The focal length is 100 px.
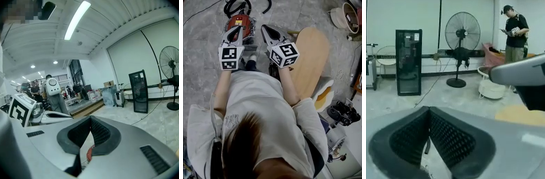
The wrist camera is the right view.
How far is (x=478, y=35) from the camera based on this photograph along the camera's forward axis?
190.5cm

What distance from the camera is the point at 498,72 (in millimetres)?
147

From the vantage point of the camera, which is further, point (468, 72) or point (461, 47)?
point (468, 72)

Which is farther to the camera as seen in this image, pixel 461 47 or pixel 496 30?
pixel 496 30

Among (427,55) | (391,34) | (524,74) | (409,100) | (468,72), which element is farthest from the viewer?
(468,72)

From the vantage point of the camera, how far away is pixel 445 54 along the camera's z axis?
8.608ft

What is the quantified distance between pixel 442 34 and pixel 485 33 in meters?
1.311

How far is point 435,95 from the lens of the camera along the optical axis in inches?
70.47

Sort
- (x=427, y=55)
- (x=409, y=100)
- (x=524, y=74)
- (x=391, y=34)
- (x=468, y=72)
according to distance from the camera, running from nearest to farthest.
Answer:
(x=524, y=74) < (x=409, y=100) < (x=391, y=34) < (x=427, y=55) < (x=468, y=72)

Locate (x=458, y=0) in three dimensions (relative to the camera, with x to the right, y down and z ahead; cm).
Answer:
(19.8, -220.7, 204.9)

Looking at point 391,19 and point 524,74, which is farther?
point 391,19

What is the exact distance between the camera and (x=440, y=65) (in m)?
2.458

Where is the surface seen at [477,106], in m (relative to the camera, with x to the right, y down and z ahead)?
(0.324, 0.254, 1.680)

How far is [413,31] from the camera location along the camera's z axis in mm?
1196

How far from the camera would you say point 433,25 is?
83.70 inches

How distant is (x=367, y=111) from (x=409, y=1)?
2360mm

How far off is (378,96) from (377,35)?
1421 millimetres

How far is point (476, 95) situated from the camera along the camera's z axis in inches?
77.35

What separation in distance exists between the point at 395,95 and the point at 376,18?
1.784 m

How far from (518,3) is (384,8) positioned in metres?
4.049

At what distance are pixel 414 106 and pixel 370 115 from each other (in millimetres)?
598

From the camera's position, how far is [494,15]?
2643 millimetres

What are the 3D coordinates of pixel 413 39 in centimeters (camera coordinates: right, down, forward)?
(-57.8, -68.2, 125.5)
